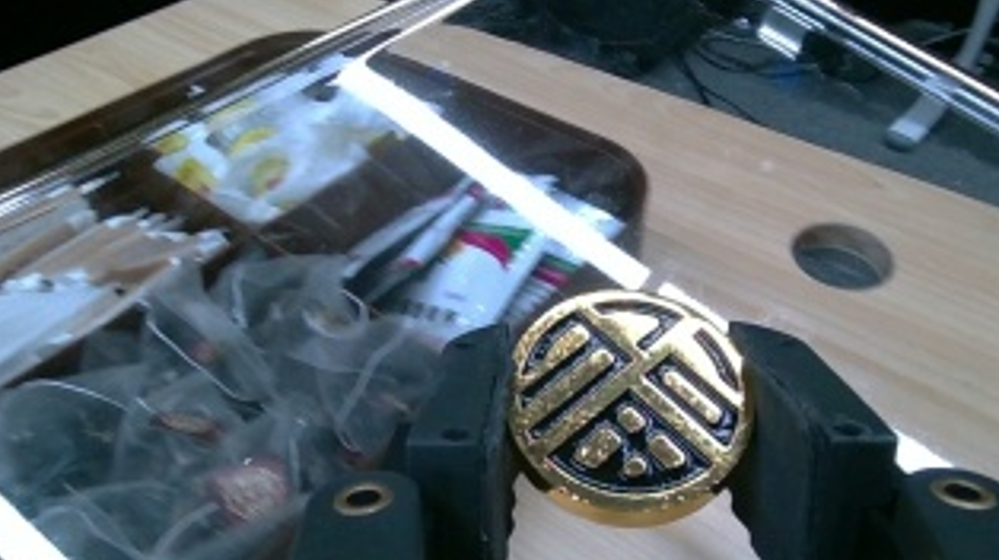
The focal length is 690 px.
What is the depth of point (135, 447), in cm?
22.5
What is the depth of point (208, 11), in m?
0.544
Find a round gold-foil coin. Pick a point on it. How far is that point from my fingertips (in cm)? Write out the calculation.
Where the fingertips would meet: at (613, 367), depth ≈ 11.2 cm
Round gold-foil coin: at (628, 408), depth ≈ 8.9 cm
Ahead = object depth - fingertip depth = 8.9 - 11.2 = -2.3 cm
Right of the fingertips ≈ 0.0 cm
Down from the fingertips ≈ 0.4 cm
Distance = sqrt(ahead^2 + right^2 + down^2) = sqrt((-2.3)^2 + 0.0^2 + 0.4^2) = 2.3 cm
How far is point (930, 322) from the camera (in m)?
0.314
